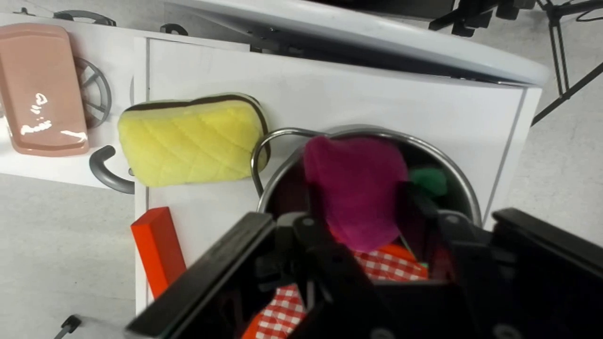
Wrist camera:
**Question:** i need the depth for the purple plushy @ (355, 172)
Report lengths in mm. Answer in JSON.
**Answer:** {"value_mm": 161}

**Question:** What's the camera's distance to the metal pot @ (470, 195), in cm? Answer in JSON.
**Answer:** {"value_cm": 17.4}

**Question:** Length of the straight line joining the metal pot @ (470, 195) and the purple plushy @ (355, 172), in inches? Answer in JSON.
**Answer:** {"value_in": 2.4}

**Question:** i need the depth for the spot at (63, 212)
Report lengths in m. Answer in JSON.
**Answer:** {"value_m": 1.230}

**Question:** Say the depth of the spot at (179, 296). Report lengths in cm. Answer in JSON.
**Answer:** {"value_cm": 8.9}

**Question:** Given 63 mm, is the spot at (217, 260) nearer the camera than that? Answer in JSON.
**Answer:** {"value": false}

